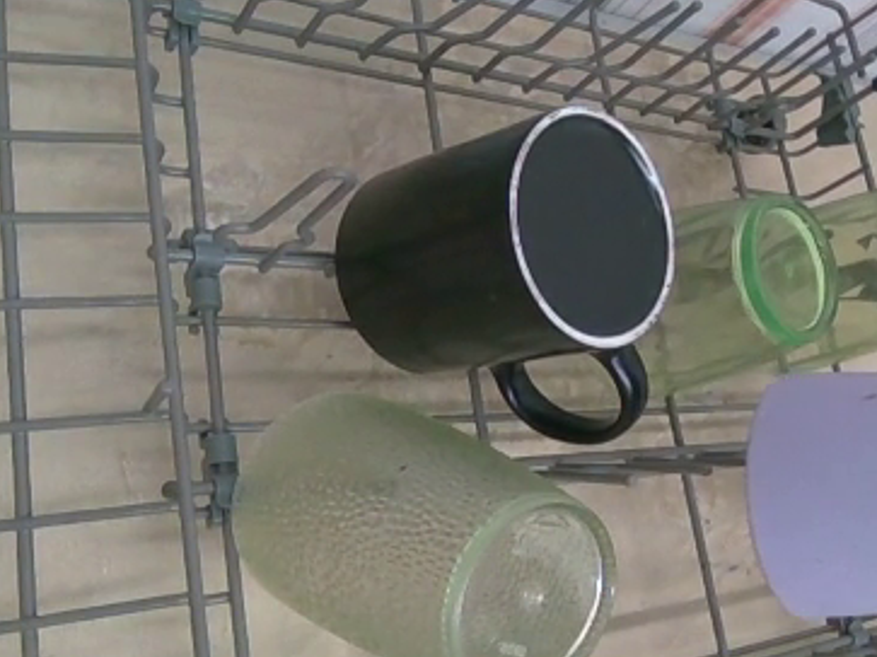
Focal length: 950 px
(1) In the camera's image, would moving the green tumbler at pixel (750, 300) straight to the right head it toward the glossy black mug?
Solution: no
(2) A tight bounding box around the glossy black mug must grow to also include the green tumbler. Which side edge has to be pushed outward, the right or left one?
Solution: right
